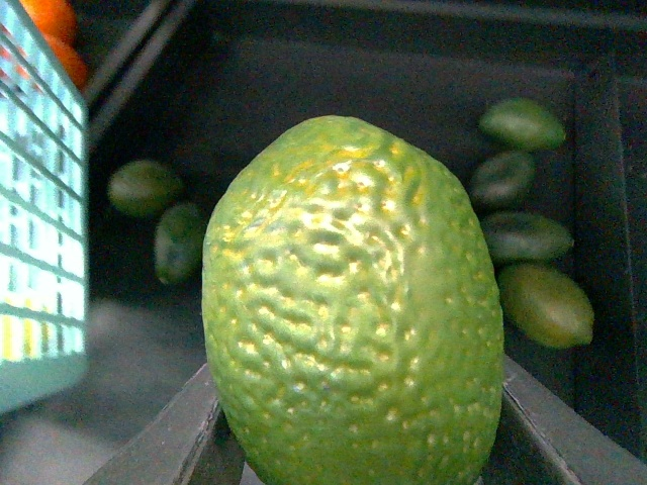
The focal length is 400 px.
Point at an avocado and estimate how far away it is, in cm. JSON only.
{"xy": [354, 304], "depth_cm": 6.0}
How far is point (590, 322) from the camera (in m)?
0.350
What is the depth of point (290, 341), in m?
0.061
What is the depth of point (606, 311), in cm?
36.6
